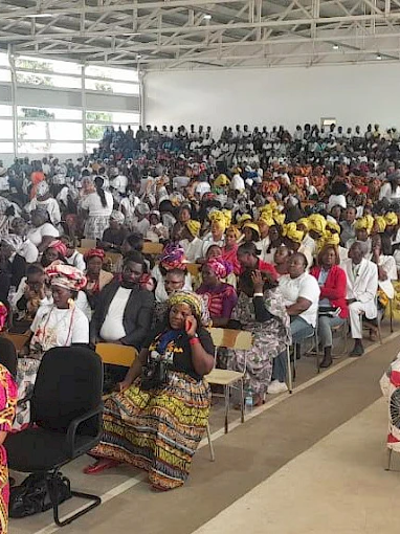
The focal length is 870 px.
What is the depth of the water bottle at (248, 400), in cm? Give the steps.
Opposite edges: (246, 389), (245, 414)
Real size ≈ 19.0 cm
Apparent size = √((246 - 245)² + (414 - 389)²) = 25 px
Distance from the camera = focal length × real size / apparent size = 870 × 19.0 / 25 = 661.2 cm
